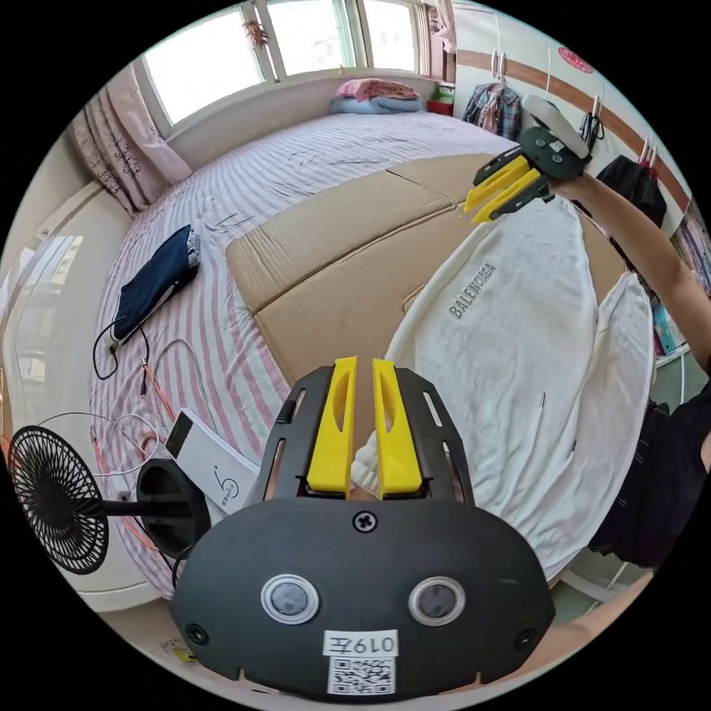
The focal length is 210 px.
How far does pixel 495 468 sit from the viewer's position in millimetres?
238

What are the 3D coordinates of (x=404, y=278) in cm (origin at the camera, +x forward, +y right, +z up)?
(38.0, 8.9, 15.6)

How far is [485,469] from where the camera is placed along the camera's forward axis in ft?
0.781

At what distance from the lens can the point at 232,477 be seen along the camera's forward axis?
10.98 inches

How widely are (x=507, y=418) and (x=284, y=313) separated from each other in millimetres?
429

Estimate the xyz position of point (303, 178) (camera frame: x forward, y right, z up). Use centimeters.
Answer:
(62.5, -21.8, 72.1)

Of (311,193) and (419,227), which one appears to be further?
(311,193)

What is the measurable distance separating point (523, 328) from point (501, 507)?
0.312m

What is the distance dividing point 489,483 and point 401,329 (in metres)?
0.260

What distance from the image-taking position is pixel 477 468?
0.241m

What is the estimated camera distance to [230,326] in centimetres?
39.8

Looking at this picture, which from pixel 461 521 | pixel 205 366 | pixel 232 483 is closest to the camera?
pixel 461 521

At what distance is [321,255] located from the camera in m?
0.419

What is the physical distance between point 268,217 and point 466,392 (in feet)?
2.330

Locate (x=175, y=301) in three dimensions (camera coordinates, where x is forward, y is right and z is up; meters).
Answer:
(0.453, -0.532, 0.169)

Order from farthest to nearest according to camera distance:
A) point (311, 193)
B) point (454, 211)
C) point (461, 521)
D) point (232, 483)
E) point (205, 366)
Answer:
1. point (311, 193)
2. point (454, 211)
3. point (205, 366)
4. point (232, 483)
5. point (461, 521)

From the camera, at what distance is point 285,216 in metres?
0.490

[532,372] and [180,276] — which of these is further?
[180,276]

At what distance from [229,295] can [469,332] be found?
0.519 metres

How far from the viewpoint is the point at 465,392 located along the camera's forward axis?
0.282 metres

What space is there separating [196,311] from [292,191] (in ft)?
1.757

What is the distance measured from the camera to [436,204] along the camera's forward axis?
0.456 meters

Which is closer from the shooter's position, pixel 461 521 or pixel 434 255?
pixel 461 521
